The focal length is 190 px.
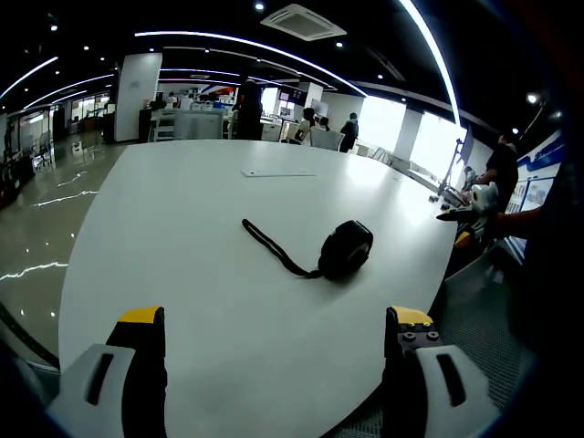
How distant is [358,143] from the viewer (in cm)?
533.8

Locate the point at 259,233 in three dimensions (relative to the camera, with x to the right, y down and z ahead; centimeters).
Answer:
(-4.4, 1.9, 34.0)

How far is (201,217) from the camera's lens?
13.78 inches

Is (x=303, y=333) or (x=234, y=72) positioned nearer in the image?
(x=303, y=333)

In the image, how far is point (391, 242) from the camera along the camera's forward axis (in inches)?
16.97

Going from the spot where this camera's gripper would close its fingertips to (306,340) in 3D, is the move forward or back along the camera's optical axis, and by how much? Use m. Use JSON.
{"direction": "forward", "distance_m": 0.079}

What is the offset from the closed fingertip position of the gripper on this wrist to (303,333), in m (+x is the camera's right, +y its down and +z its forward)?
(0.020, 0.074, 0.087)

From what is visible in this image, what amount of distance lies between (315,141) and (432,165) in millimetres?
4507

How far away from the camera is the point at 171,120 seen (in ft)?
7.54

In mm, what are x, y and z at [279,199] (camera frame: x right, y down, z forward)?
(-11, -59, 490)

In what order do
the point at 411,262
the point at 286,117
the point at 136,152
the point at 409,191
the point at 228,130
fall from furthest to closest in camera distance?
1. the point at 286,117
2. the point at 228,130
3. the point at 409,191
4. the point at 136,152
5. the point at 411,262

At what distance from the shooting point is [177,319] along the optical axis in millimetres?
176

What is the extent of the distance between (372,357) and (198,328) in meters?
0.21

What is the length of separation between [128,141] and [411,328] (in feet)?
18.39

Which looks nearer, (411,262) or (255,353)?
(255,353)

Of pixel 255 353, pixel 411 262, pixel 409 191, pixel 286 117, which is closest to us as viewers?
pixel 255 353

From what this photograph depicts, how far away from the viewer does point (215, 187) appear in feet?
1.56

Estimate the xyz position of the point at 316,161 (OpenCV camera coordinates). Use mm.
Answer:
(170, -322, 981)

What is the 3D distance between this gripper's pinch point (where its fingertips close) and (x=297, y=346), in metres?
0.11

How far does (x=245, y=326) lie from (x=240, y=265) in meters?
0.10

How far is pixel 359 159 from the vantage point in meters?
1.57

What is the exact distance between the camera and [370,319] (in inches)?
9.12

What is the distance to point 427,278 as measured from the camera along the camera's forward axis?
332 millimetres

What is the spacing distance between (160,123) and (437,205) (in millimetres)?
3521

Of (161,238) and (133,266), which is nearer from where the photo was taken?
(133,266)

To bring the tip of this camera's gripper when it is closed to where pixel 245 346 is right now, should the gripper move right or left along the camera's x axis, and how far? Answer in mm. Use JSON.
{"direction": "left", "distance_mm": 45}

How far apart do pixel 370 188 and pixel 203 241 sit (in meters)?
0.77
